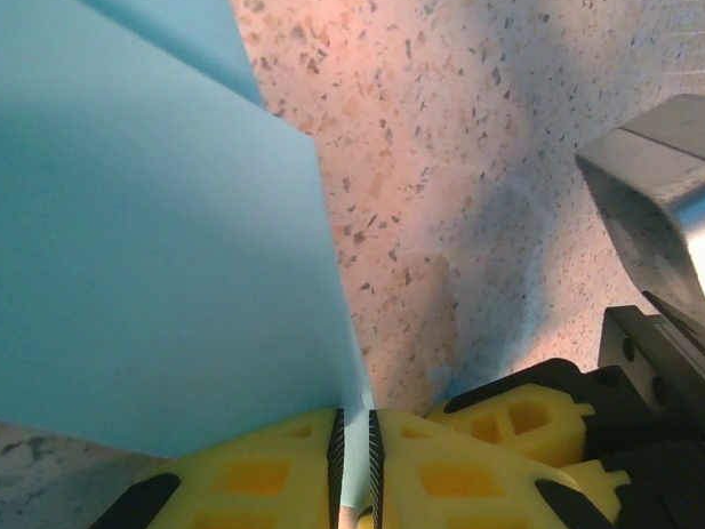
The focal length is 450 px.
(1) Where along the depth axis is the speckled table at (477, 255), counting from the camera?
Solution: 13.0 centimetres
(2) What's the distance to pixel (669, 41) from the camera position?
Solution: 20.5 centimetres
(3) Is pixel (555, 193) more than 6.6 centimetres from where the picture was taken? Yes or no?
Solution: yes
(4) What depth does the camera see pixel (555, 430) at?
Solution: 10.6 centimetres
